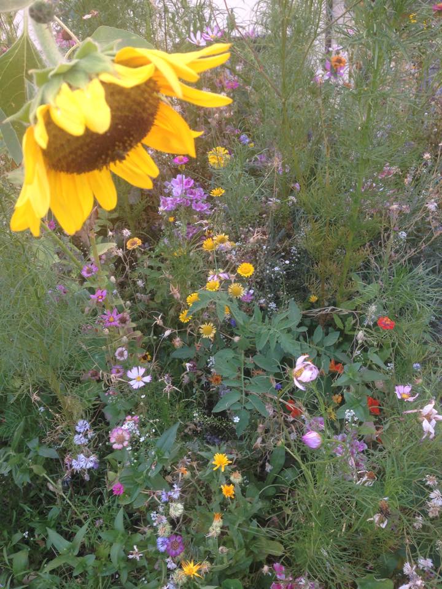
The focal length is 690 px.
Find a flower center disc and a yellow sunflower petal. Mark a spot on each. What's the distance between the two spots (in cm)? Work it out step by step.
Flower center disc: at (108, 142), depth: about 42.3 cm
Yellow sunflower petal: at (196, 96), depth: about 41.2 cm
Offset across the image: about 6.0 cm
Depth offset = 42.3 - 41.2 = 1.1 cm
Total distance = sqrt(offset across the image^2 + depth offset^2) = sqrt(6.0^2 + 1.1^2) = 6.1 cm
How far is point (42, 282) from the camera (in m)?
0.622
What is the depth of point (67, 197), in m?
0.444
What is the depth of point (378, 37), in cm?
62.6
